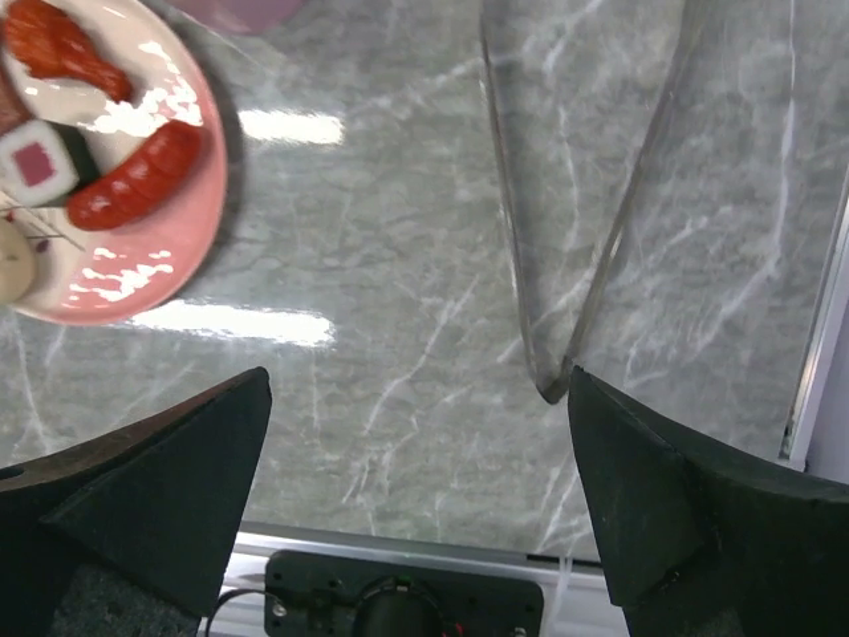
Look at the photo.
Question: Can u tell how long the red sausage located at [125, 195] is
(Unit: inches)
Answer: Around 3.7 inches.

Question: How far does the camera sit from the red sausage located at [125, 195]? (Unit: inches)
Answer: Around 11.7 inches.

